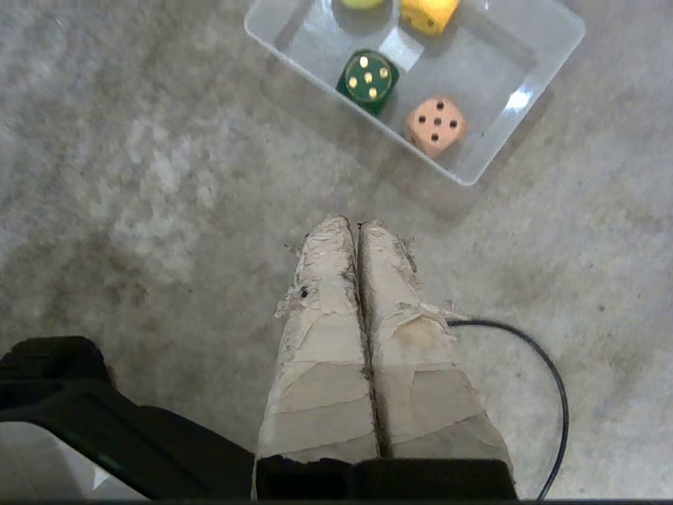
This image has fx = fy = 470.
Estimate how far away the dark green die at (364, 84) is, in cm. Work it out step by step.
Physical span ≈ 5.1 cm
Edge pixels: (354, 101), (384, 56)
Apparent span = √((384 - 354)² + (101 - 56)²) = 54 px
Depth = focal length × physical span / apparent span = 470 × 5.1 / 54 = 44.4 cm
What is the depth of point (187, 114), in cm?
52.0
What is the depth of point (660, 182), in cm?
49.4
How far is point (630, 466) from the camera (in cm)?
53.3
